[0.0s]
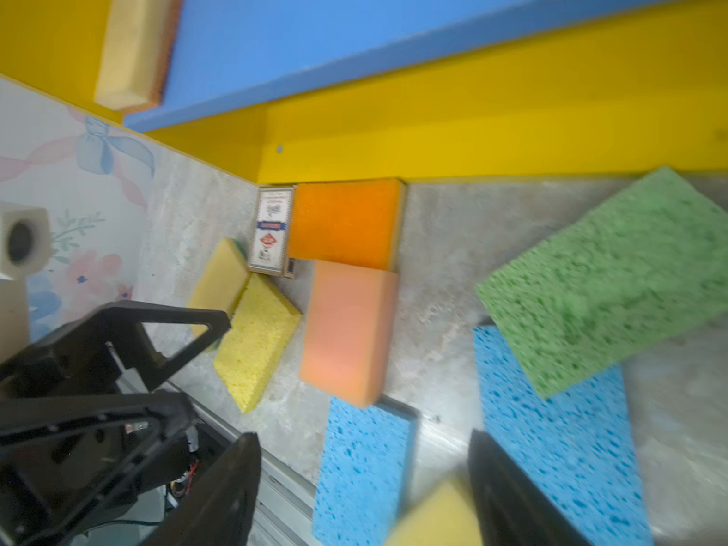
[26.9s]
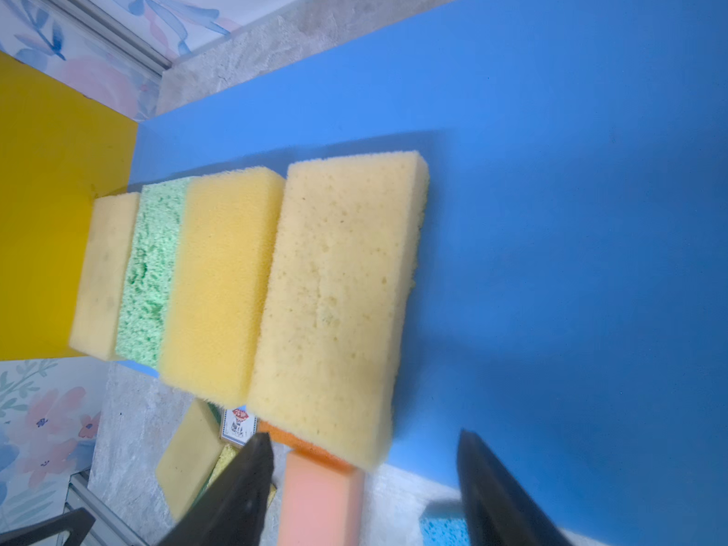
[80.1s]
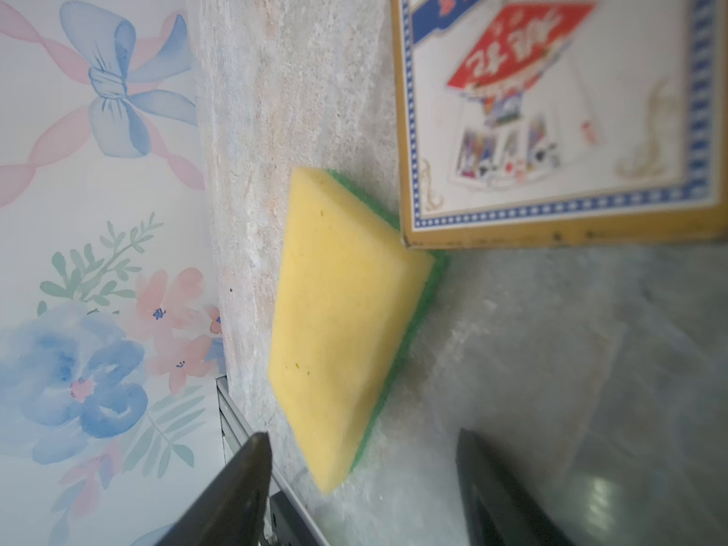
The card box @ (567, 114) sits 5.0 cm from the camera.
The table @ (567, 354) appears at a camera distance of 6.8 cm.
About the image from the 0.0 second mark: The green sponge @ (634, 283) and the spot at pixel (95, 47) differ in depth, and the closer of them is the green sponge @ (634, 283).
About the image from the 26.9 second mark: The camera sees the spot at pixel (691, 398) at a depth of 9.1 cm.
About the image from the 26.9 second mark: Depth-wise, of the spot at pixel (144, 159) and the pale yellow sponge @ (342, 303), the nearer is the pale yellow sponge @ (342, 303).
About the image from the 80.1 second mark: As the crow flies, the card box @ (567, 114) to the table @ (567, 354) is 4.6 cm.
